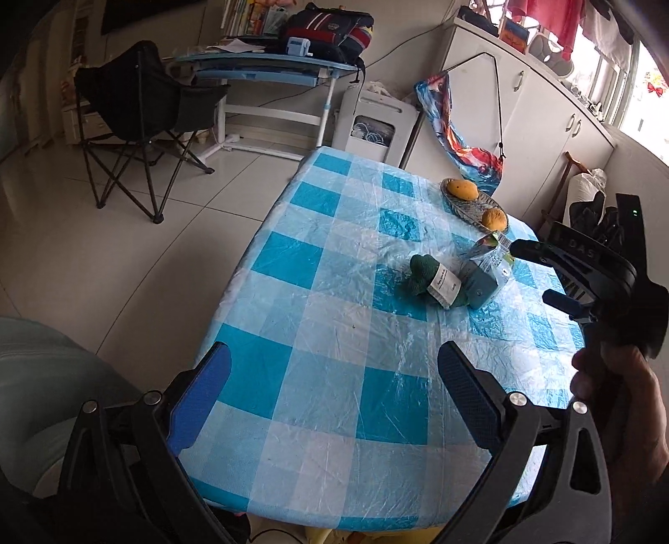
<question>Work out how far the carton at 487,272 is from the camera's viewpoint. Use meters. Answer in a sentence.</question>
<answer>It's 0.222 m away.</answer>
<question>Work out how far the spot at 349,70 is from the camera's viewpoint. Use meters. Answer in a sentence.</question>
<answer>It's 0.776 m away.</answer>
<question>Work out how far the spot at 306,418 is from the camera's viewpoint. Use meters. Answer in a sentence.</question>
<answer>It's 0.146 m away.</answer>
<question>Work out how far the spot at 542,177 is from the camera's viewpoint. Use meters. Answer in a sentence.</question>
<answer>It's 0.991 m away.</answer>
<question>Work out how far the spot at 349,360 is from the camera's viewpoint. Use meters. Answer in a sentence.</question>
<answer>It's 0.181 m away.</answer>
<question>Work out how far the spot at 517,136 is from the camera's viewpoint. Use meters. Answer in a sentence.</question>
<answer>It's 0.895 m away.</answer>
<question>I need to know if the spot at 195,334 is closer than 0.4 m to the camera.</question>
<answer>no</answer>
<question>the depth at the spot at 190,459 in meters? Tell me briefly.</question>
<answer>Depth: 0.105 m.</answer>
